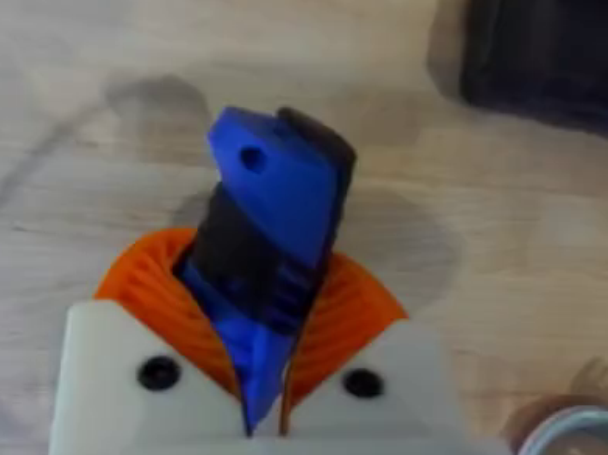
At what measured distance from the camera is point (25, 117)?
24.5 centimetres

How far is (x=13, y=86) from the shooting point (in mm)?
242

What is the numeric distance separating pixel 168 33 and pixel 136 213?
8.5 cm

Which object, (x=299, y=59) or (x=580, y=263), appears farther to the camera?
(x=580, y=263)

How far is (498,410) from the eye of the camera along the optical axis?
0.330 meters

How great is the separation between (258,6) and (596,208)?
21.6cm

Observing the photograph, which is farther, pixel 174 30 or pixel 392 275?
pixel 392 275

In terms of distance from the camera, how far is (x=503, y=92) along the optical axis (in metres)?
0.259

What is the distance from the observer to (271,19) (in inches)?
10.60

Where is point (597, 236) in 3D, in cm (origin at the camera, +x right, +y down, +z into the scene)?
(16.4, 0.5, 33.5)

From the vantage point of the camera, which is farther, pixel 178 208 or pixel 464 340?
pixel 464 340

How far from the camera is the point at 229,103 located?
269mm

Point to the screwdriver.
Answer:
(276, 191)

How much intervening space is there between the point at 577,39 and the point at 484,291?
5.31 inches

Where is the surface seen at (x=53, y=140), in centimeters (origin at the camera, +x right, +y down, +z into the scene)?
(-11.4, -4.0, 25.0)

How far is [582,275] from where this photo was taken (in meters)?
0.335

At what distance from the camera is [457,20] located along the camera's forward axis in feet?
0.967

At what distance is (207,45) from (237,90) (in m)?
0.025
